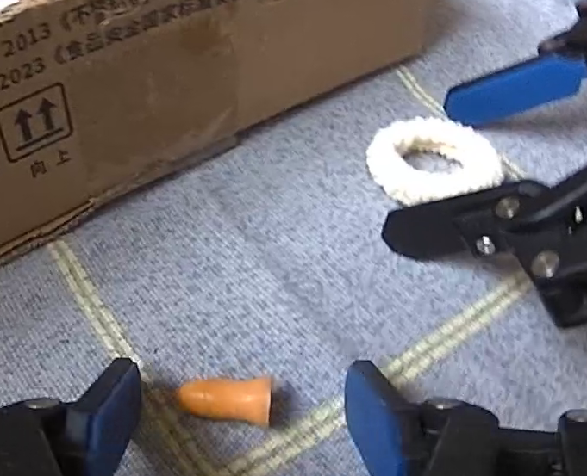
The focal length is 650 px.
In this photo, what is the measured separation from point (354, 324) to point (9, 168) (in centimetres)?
10.8

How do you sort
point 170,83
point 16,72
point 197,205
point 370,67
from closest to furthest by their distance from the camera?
point 16,72, point 170,83, point 197,205, point 370,67

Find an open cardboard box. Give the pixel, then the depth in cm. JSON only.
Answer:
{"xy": [78, 101], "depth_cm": 16.6}

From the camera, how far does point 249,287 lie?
190 mm

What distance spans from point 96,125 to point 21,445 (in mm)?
113

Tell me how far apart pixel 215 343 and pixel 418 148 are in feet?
0.348

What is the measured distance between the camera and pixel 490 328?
188 millimetres

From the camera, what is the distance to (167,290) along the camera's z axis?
0.186m

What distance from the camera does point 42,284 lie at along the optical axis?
0.183m

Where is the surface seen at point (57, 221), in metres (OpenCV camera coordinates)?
(-0.073, -0.005, 0.191)

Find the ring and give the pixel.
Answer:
(432,135)

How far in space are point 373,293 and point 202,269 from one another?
0.052m

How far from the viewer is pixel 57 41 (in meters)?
0.148

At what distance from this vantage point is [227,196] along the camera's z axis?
0.212m

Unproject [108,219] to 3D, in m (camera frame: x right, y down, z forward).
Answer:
(-0.059, -0.006, 0.200)

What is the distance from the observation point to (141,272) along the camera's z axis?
0.190 meters

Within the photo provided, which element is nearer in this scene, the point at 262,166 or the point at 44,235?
the point at 44,235

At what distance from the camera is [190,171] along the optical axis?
21.6cm

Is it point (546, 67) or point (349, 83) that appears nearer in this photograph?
point (546, 67)
